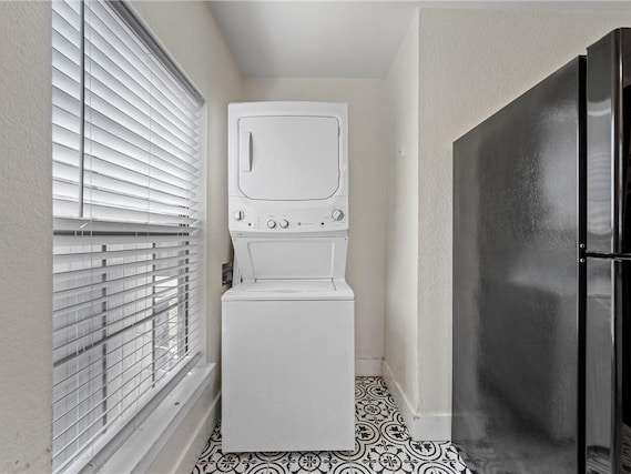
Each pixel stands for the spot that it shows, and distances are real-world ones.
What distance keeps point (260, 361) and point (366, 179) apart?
66.9 inches

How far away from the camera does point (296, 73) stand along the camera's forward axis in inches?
111

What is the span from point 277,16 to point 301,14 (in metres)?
0.14

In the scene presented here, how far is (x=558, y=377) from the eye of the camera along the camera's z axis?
3.59ft

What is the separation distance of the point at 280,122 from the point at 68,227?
136 centimetres

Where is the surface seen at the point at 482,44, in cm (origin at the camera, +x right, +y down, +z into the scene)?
(94, -107, 197)

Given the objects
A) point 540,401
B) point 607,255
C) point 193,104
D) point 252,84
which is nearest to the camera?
point 607,255

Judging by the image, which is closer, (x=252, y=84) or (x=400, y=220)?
(x=400, y=220)

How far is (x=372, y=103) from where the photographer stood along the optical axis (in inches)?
115

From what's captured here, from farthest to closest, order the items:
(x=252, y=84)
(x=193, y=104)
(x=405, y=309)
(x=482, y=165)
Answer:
1. (x=252, y=84)
2. (x=405, y=309)
3. (x=193, y=104)
4. (x=482, y=165)

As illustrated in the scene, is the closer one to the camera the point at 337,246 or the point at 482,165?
the point at 482,165

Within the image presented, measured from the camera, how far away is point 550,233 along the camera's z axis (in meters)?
1.13

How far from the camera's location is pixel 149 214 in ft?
4.70

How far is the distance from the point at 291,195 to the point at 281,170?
162 millimetres

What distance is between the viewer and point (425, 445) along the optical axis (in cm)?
195

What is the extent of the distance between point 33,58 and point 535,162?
56.7 inches

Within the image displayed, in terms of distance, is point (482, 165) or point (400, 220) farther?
point (400, 220)

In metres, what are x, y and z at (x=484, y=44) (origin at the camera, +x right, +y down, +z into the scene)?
(0.94, -1.07, 1.97)

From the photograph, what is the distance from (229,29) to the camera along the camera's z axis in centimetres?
220

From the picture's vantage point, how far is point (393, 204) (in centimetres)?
262

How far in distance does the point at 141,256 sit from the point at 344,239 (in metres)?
1.13

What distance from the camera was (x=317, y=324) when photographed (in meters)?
1.83

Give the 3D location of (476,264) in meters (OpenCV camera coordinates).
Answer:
(0.77, 0.13, 1.68)
